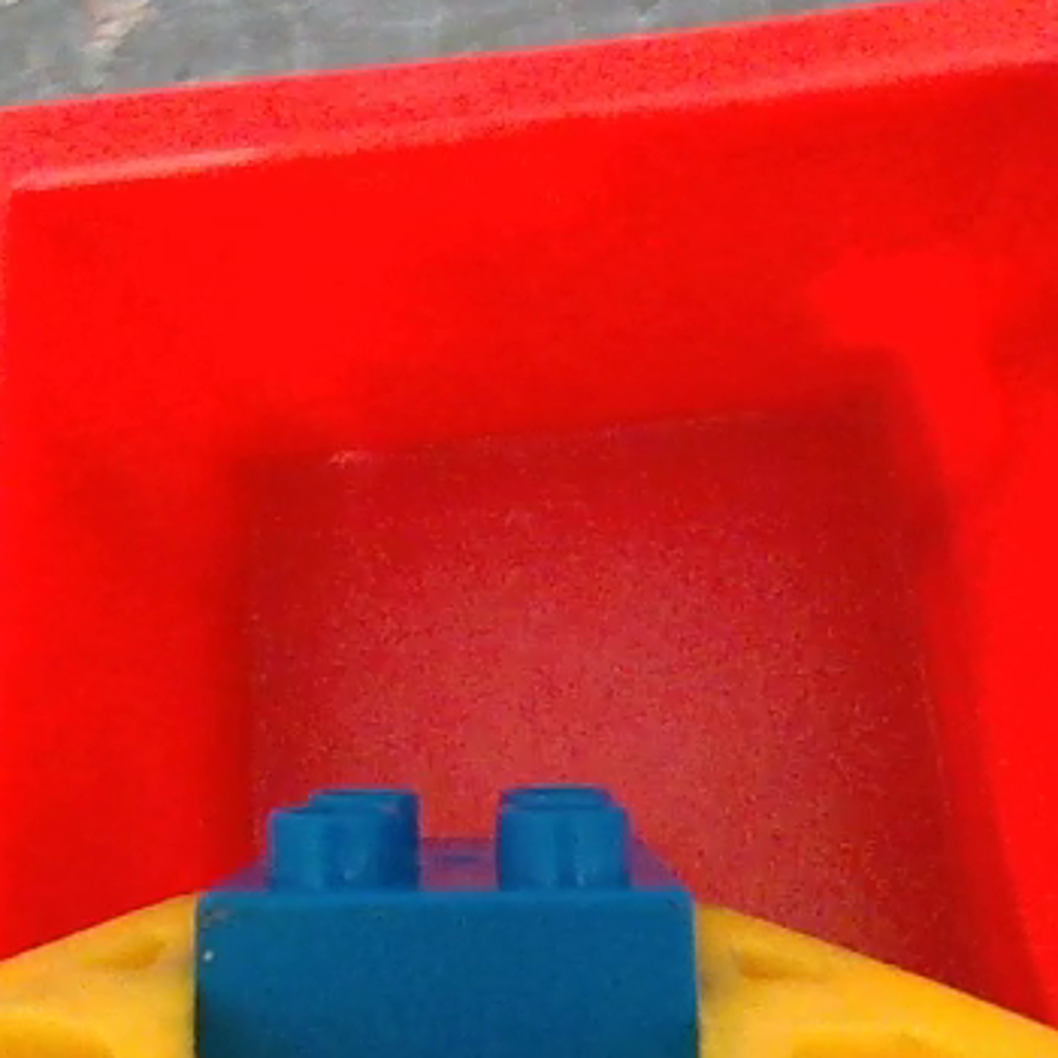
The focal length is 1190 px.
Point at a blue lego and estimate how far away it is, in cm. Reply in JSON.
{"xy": [442, 999], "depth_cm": 6.9}
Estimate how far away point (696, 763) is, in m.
0.167
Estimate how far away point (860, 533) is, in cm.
17.3
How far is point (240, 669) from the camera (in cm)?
17.5
